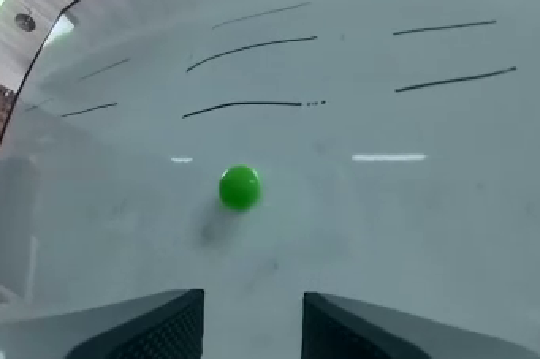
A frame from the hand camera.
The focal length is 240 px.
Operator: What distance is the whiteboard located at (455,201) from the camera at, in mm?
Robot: 106 mm.
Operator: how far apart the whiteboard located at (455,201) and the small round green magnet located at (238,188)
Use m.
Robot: 0.123 m.
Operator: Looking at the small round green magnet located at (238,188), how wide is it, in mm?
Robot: 25 mm.
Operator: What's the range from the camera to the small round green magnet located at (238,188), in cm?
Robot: 14.0 cm.
